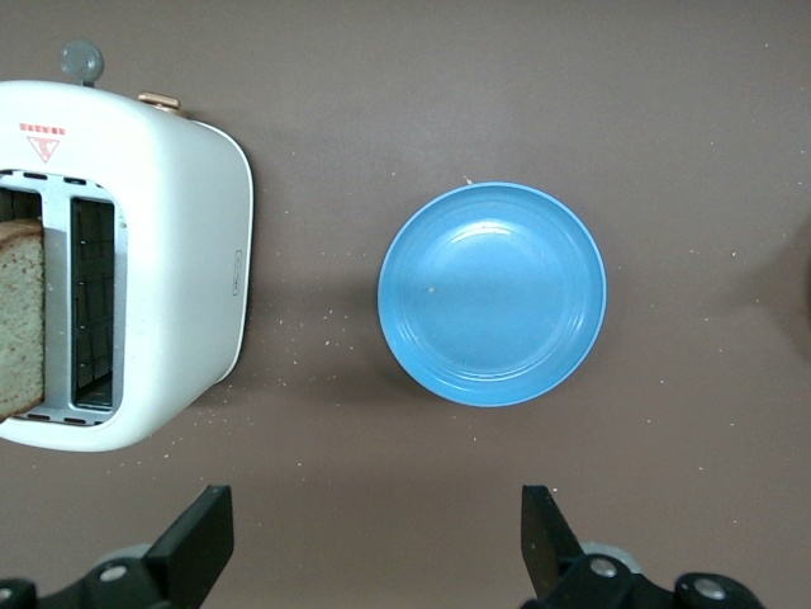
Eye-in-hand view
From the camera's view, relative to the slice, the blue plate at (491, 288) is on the right.
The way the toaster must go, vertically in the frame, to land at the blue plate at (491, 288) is down.
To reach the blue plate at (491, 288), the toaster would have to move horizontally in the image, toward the right.
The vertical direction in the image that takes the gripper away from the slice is down.
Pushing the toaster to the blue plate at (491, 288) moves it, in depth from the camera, farther
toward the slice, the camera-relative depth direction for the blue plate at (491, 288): closer
